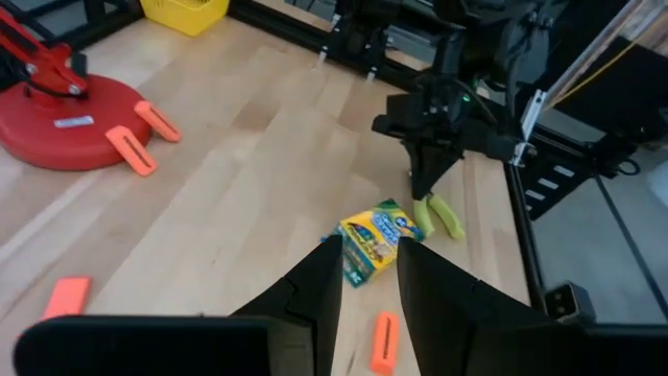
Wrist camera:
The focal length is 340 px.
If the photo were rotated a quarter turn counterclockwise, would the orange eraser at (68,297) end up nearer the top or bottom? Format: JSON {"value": "bottom"}
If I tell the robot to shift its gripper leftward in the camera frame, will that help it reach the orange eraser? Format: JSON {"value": "yes"}
